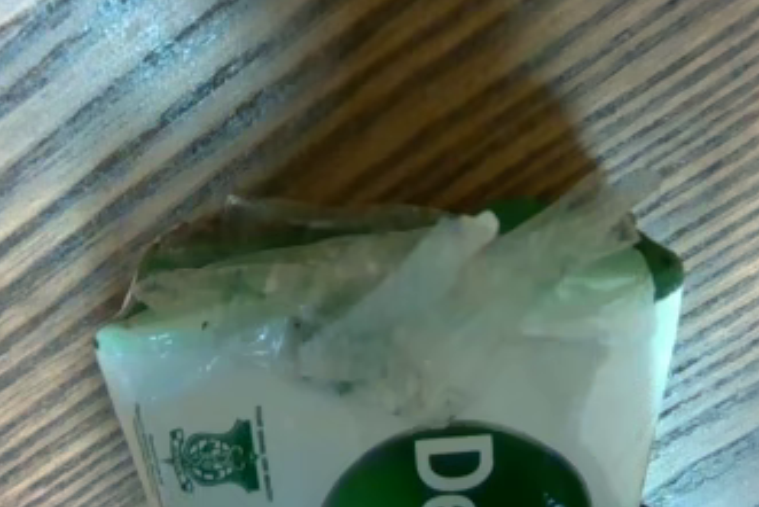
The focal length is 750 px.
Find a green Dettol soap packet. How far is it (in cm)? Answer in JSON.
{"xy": [384, 370], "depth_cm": 6.4}
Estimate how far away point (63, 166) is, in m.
0.09
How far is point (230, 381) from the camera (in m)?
0.06
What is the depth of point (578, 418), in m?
0.07
